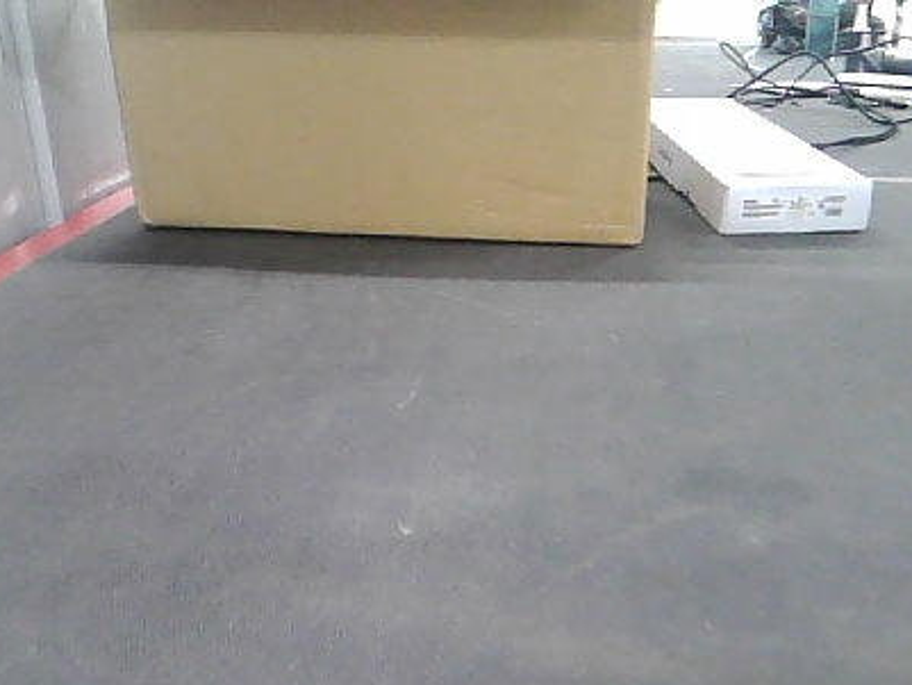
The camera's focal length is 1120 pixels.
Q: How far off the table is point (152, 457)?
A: 0.0 cm.
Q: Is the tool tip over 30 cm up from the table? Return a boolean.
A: False.
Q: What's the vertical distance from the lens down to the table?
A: 24.4 cm.
